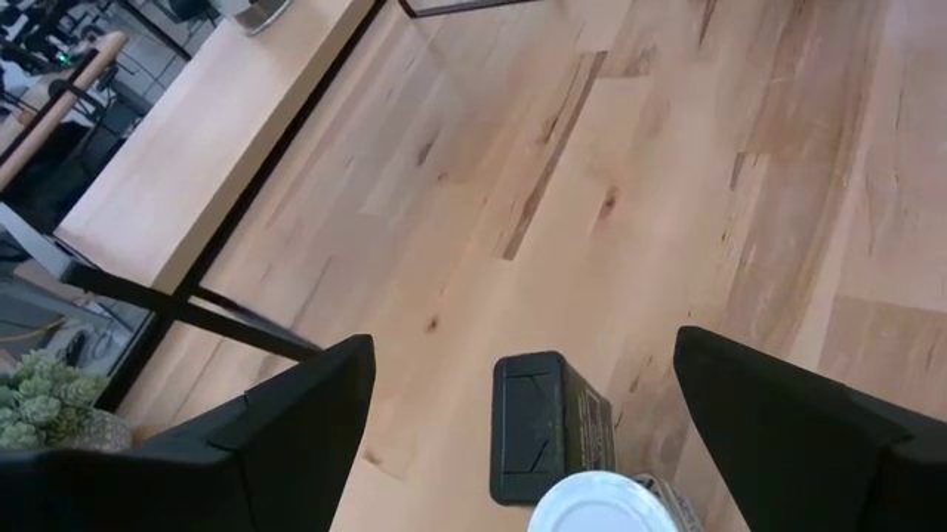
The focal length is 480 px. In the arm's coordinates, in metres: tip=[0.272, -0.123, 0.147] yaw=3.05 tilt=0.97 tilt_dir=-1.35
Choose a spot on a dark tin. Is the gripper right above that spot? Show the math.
Dark tin: pixel (546, 426)
Where the gripper would land: (633, 466)
Error right in the picture ≈ -0.018 m
Error up in the picture ≈ 0.003 m
Picture right, in the arm's axes = (cos(yaw), sin(yaw)) = (cos(3.05), sin(3.05)) = (-0.996, 0.091)
Picture up, in the arm's axes = (-sin(yaw), cos(yaw)) = (-0.091, -0.996)
Move = error right * picture right + error up * picture up = -0.018 * (-0.996, 0.091) + 0.003 * (-0.091, -0.996) = (0.018, -0.005) m
Goal = tip + move = (0.272, -0.123) + (0.018, -0.005) = (0.290, -0.128) m
Distance to move = sqrt(0.018^2 + (-0.005)^2) = 0.019 m
Lined up (within 0.02 m)? 0.019 < 0.02, so yes
